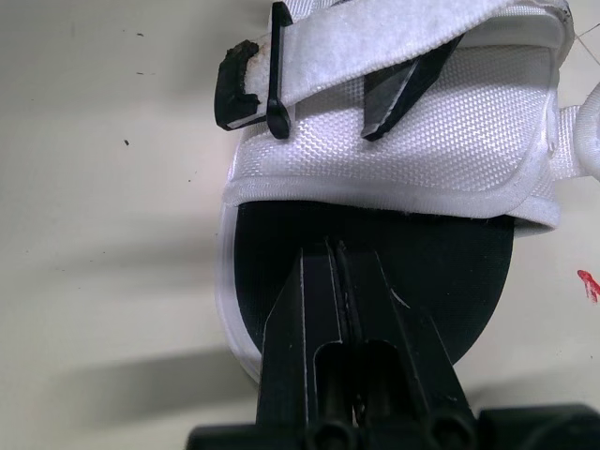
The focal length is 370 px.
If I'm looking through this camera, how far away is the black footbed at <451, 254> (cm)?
11.2 cm from the camera.

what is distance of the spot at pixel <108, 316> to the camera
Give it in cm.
Close to 9.8 cm.

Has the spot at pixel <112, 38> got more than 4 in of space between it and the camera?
yes

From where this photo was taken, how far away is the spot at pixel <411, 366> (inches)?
2.3 in, roughly.

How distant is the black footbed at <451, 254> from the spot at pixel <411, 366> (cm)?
About 6.3 cm, straight-line.

